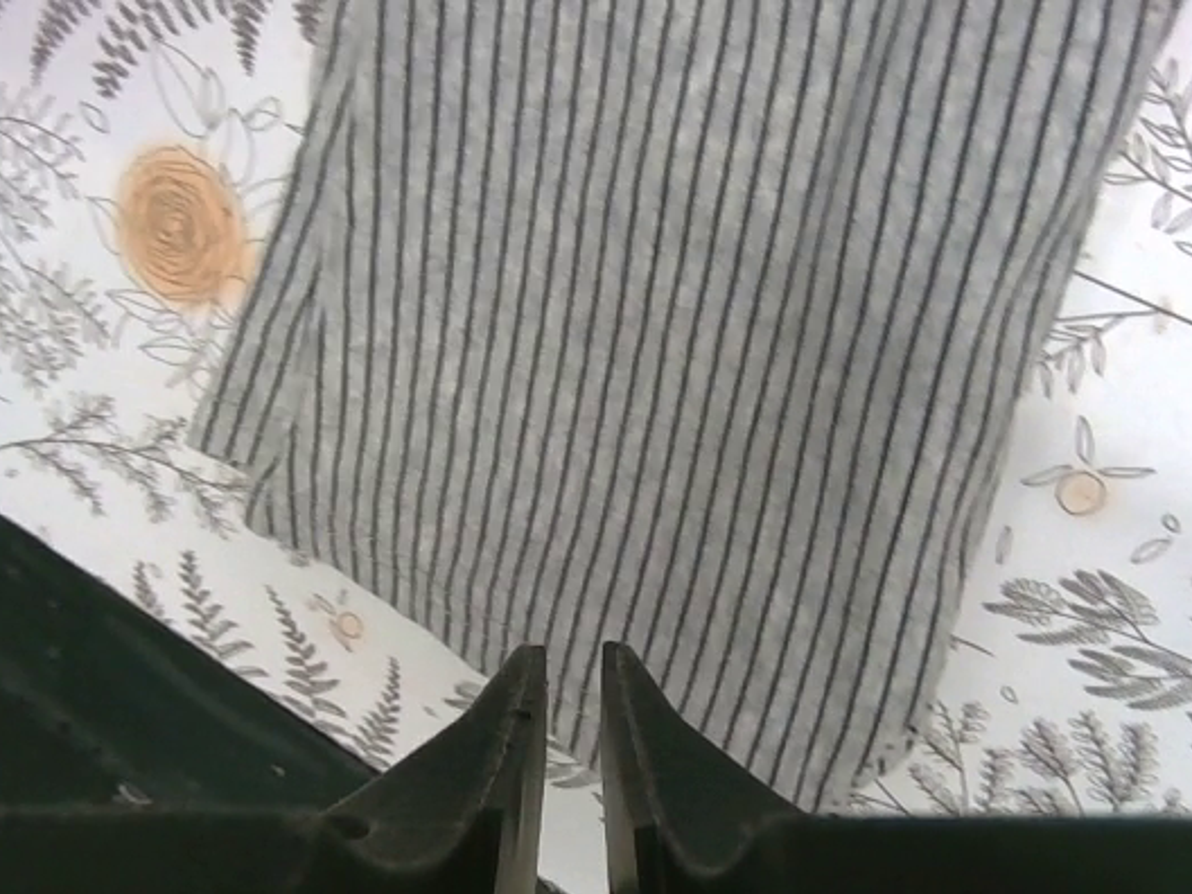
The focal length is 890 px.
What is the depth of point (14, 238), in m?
0.251
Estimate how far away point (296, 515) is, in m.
0.249
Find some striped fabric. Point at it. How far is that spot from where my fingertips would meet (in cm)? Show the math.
Where the fingertips would meet: at (572, 666), depth ≈ 14.9 cm
Striped fabric: at (653, 303), depth ≈ 20.3 cm
Ahead = object depth − fingertip depth = 20.3 − 14.9 = 5.4 cm
Right of the fingertips ≈ 1.8 cm
Down from the fingertips ≈ -7.6 cm
Straight-line distance = √(ahead² + right² + down²) = √(5.4² + 1.8² + (-7.6)²) = 9.5 cm
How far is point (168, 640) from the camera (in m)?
0.278
